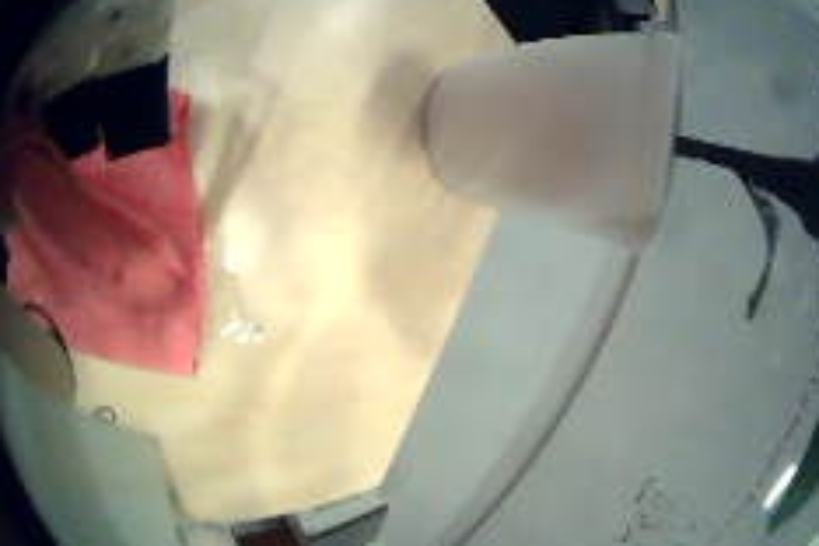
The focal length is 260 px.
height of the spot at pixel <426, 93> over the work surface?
about 0.0 centimetres
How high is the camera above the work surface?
about 22.0 centimetres
